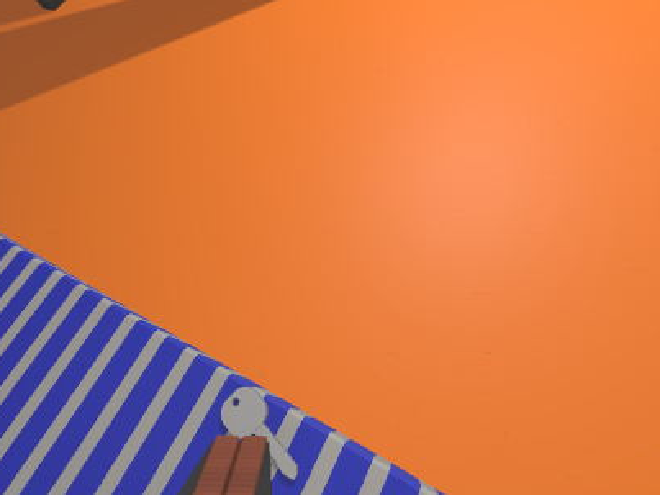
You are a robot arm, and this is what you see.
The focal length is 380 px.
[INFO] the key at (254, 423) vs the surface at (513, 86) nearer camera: key at (254, 423)
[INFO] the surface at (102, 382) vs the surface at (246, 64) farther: surface at (246, 64)
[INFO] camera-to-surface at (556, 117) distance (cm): 97.1
